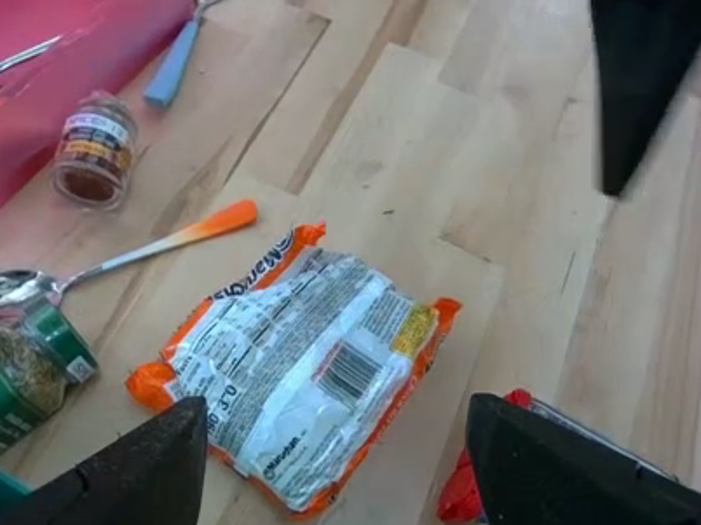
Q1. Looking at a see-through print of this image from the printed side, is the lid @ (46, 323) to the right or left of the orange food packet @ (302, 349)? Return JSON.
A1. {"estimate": "left"}

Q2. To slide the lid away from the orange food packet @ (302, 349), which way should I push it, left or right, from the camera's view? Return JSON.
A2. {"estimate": "left"}

